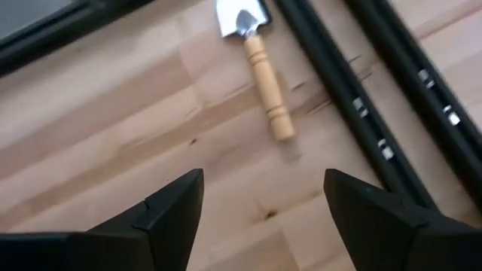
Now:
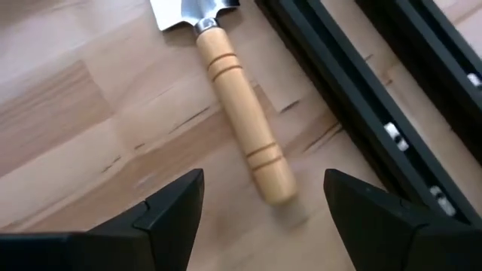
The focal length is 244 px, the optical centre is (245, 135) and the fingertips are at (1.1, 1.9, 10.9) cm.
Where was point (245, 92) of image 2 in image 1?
[270, 75]
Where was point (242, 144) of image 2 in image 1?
[265, 106]
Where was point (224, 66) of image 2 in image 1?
[258, 59]
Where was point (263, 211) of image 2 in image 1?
[273, 147]
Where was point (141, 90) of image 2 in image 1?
[209, 71]
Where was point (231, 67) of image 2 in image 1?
[262, 60]
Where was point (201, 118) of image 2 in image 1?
[243, 89]
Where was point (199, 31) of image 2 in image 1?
[245, 38]
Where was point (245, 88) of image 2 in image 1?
[269, 73]
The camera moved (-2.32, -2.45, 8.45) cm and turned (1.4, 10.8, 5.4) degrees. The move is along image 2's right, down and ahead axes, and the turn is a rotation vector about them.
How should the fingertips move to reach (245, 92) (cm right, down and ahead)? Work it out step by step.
Match in image 1: (270, 75)
Lens distortion: small
With the camera's turn undone = (270, 75) rotated by (-1.4, -10.8, -5.4) degrees = (218, 81)
Shift in x = 218 - 245 = -27 px
Pixels from centre = 218 - 245 = -27 px
Depth = (focal length * move right - pixels from centre * move ahead) / shift = (244 * (-2.32) - (-27) * 8.45) / (-27) = (-566.08 - (-228.15)) / (-27) = -337.93 / (-27) = 12.5 cm
Right of the camera = (x - centre x) * depth / focal length = (245 - 245) * 12.5 / 244 = 0.0 cm
Down from the camera = (y - centre y) * depth / focal length = (92 - 135) * 12.5 / 244 = -2.2 cm
Offset = (right, down, depth) - fingertips = (0.0, -2.2, 12.5) - (1.1, 1.9, 10.9) = (-1.1, -4.1, 1.6) cm
Between the fingers? no
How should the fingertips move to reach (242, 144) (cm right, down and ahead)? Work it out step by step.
Match in image 1: (265, 106)
Lens distortion: small
With the camera's turn undone = (265, 106) rotated by (-1.4, -10.8, -5.4) degrees = (216, 112)
Shift in y = 112 - 144 = -32 px
Pixels from centre = 112 - 135 = -23 px
Depth = (focal length * move down - pixels from centre * move ahead) / shift = (244 * (-2.45) - (-23) * 8.45) / (-32) = (-597.8 - (-194.35)) / (-32) = -403.45 / (-32) = 12.6 cm
Right of the camera = (x - centre x) * depth / focal length = (242 - 245) * 12.6 / 244 = -0.2 cm
Down from the camera = (y - centre y) * depth / focal length = (144 - 135) * 12.6 / 244 = 0.5 cm
Offset = (right, down, depth) - fingertips = (-0.2, 0.5, 12.6) - (1.1, 1.9, 10.9) = (-1.3, -1.4, 1.7) cm
Between the fingers? no
